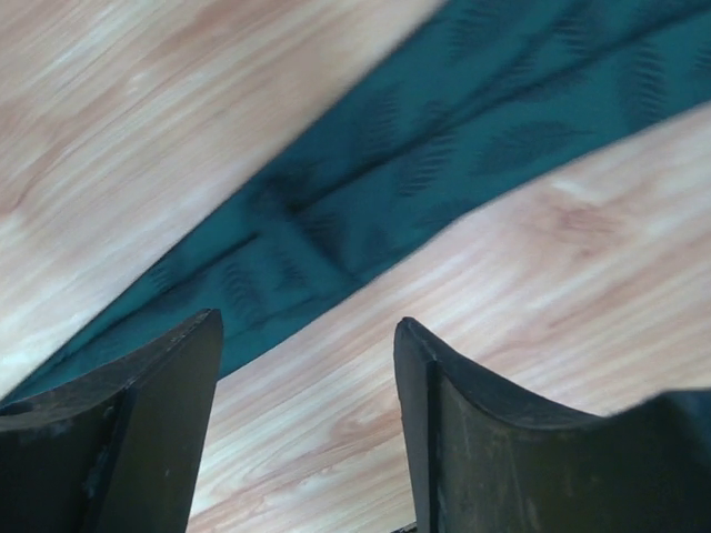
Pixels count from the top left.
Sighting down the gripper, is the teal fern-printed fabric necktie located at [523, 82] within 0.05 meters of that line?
no

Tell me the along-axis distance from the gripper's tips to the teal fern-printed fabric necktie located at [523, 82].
3 inches

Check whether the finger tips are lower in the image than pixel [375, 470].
no

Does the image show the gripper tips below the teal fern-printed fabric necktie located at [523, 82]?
yes

